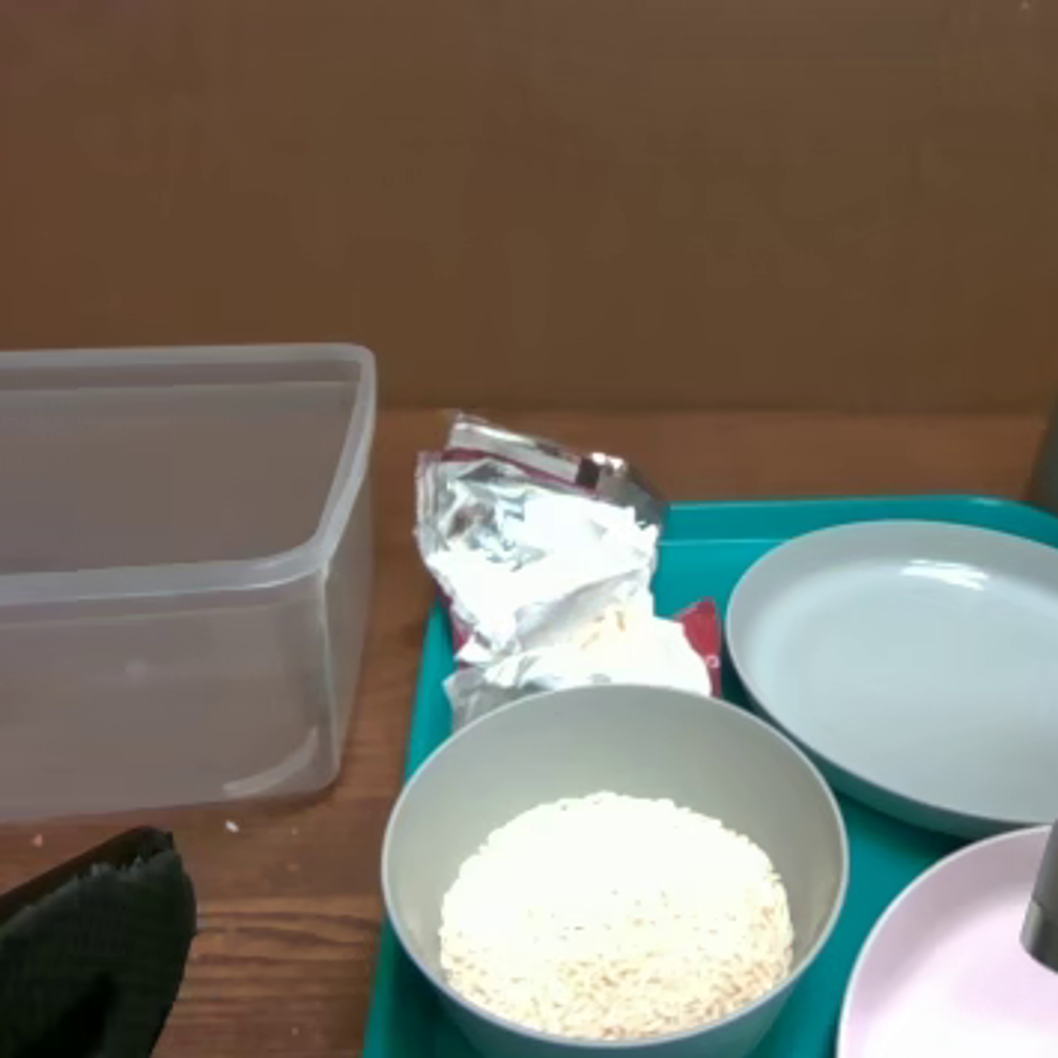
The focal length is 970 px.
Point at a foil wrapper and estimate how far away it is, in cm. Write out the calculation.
Location: (540, 517)
Edge pixels: (432, 572), (657, 545)
Size in the image = √((657 − 432)² + (572 − 545)²) = 227 px
Real size ≈ 8.9 cm
Distance = focal length × real size / size in the image = 970 × 8.9 / 227 = 38.0 cm
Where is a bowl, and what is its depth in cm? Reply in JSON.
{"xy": [627, 740], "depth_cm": 30.3}
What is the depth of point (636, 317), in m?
0.598
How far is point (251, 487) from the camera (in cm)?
42.6
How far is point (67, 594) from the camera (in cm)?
25.5
